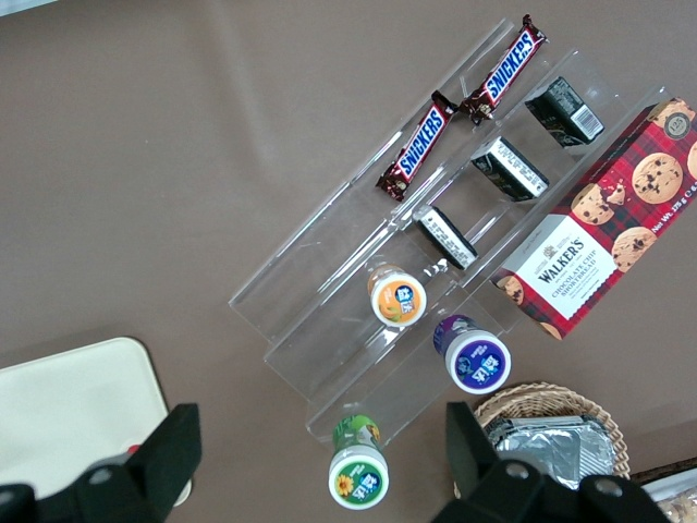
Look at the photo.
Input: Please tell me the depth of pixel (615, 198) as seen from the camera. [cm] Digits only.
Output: 41.3
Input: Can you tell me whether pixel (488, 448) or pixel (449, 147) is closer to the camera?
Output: pixel (488, 448)
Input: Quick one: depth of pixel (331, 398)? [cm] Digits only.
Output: 58.6
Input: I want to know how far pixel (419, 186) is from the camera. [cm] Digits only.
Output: 57.2
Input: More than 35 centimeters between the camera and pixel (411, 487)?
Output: yes
